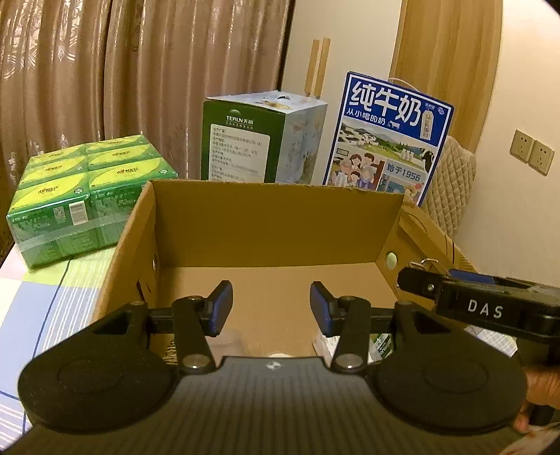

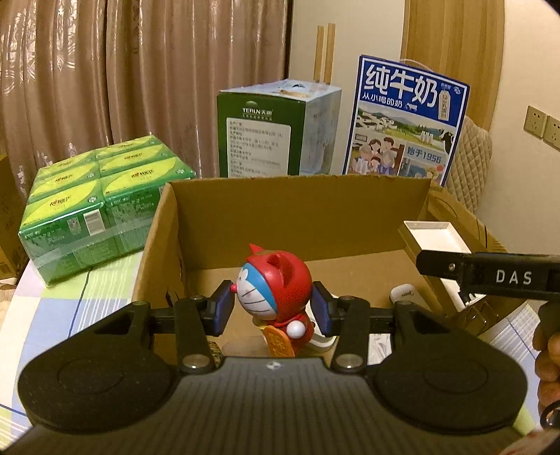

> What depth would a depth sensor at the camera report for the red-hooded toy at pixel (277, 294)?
5.0 inches
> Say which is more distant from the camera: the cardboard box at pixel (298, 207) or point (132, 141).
Point (132, 141)
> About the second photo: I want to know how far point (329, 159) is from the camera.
21.1 inches
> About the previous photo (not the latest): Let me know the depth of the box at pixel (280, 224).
12.5 inches
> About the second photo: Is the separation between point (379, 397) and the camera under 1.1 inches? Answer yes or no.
No
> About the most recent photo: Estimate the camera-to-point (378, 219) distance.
12.7 inches
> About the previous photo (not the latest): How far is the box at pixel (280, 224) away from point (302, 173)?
8.0 inches
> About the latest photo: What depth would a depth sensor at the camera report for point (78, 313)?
9.5 inches
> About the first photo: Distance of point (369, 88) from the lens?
17.1 inches
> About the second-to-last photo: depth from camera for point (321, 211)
12.5 inches
